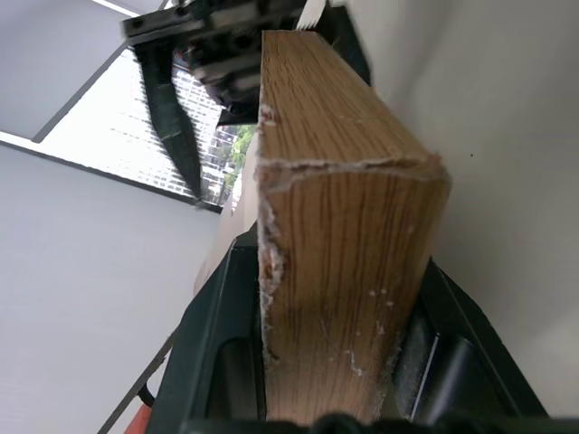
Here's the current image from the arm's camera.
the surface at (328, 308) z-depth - 6cm.
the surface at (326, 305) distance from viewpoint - 6cm.
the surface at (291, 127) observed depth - 7cm.
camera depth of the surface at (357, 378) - 7cm.
